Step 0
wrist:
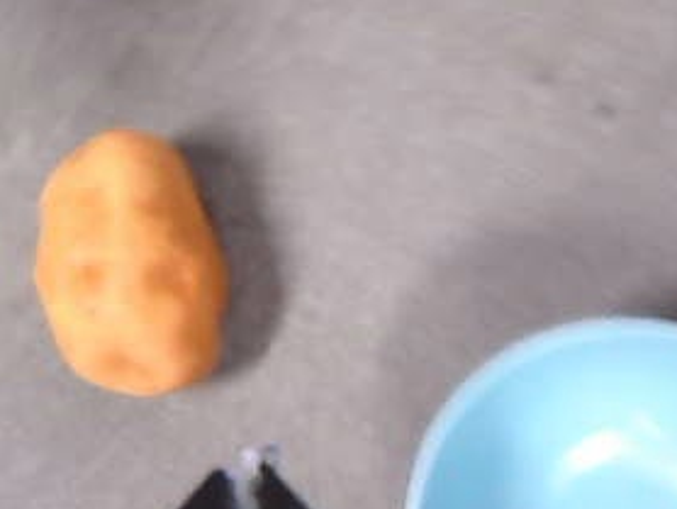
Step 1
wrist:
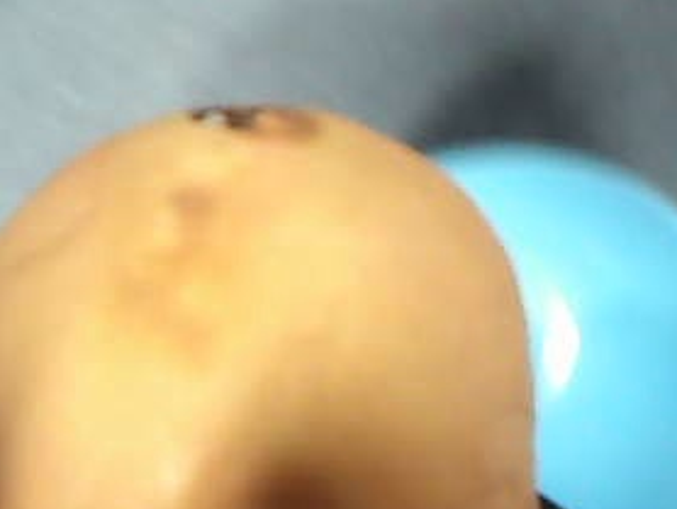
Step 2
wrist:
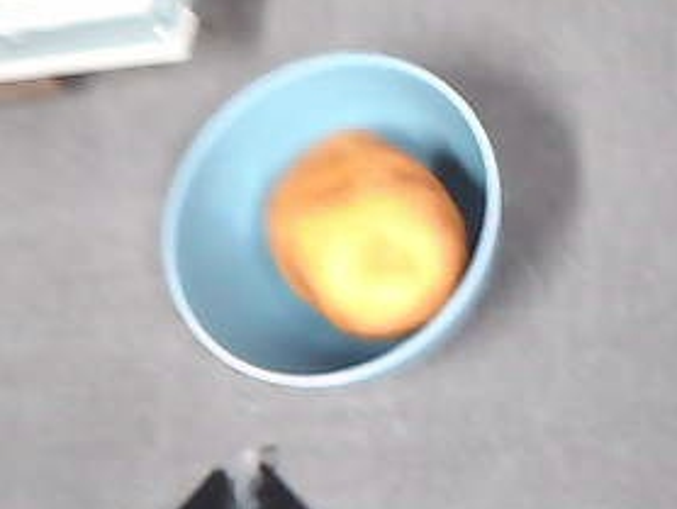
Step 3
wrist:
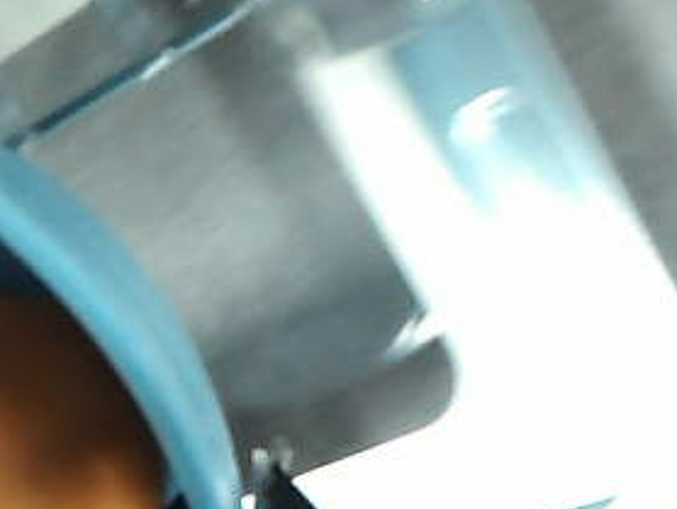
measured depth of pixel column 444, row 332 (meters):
0.180
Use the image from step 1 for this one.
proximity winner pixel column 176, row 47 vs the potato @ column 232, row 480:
potato @ column 232, row 480
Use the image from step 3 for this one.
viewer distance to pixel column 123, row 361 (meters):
0.099
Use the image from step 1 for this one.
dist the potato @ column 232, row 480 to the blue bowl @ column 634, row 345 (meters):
0.239
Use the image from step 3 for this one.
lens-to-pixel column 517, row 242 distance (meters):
0.172
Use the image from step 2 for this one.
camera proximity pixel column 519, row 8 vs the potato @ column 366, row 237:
potato @ column 366, row 237
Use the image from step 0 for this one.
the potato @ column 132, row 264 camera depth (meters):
0.357
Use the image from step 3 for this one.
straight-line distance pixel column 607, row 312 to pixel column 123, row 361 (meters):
0.095
